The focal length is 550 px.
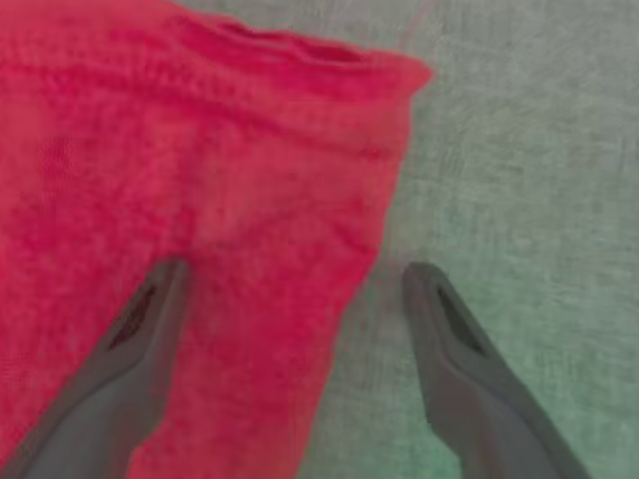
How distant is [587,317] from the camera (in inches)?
4.92

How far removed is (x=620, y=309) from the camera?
127 mm

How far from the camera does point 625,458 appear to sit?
12.7cm

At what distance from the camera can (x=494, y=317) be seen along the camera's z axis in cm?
12.1
